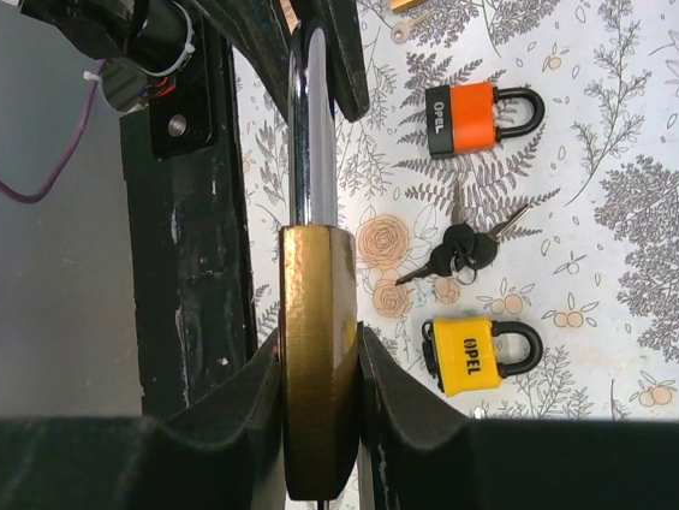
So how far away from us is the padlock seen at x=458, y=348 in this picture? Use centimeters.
29.2 centimeters
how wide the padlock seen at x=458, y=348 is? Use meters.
0.044 meters
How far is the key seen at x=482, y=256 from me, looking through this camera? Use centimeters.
31.0 centimeters
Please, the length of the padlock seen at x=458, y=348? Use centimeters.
7.2 centimeters
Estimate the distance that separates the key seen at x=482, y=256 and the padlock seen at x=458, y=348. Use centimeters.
6.3 centimeters
